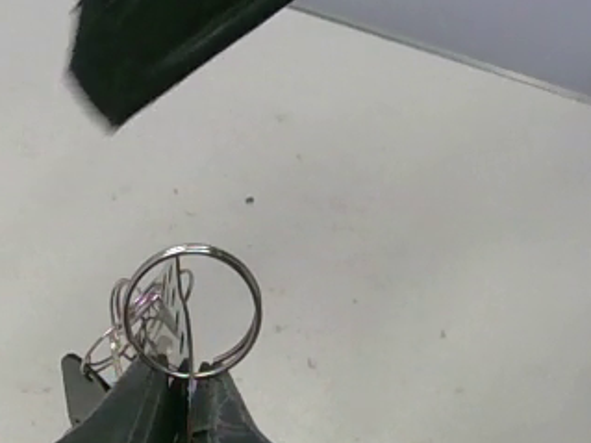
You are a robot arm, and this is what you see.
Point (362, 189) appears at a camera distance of 24.7in.
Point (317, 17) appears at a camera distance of 33.0in.
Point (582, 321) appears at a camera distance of 21.4in.
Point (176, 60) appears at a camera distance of 5.2in.
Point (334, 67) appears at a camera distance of 29.9in.
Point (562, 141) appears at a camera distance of 27.9in.
